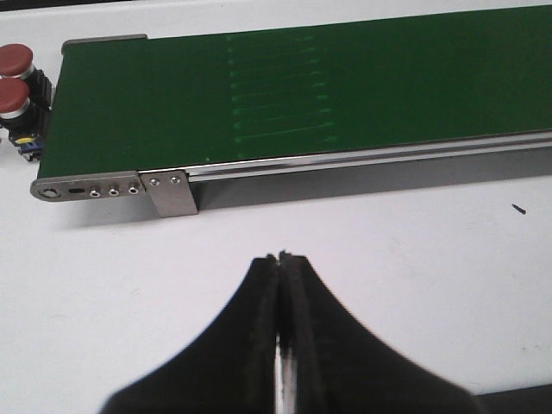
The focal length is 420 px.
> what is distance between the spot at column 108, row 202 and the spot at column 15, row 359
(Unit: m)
Roughly 0.141 m in a straight line.
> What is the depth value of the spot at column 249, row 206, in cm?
I'd estimate 38.6 cm.
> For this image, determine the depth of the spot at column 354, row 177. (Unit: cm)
Its depth is about 40.2 cm.
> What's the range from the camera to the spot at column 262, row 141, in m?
It's roughly 0.337 m from the lens.
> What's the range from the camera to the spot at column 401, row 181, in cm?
Maybe 39.9 cm.
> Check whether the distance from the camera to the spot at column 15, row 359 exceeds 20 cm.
Yes.
